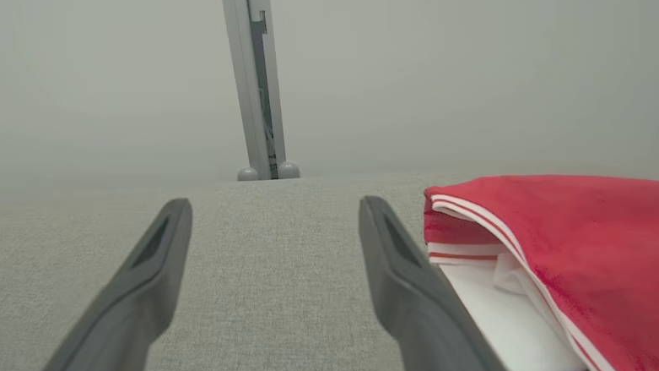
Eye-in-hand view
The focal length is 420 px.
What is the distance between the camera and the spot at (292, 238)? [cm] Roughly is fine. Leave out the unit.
34
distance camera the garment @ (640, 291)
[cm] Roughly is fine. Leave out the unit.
20
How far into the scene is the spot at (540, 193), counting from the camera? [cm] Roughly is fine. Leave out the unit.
26
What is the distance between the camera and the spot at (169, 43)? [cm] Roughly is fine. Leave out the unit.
64
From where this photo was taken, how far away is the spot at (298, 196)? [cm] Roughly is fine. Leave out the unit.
40
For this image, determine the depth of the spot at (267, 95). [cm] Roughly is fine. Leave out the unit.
70
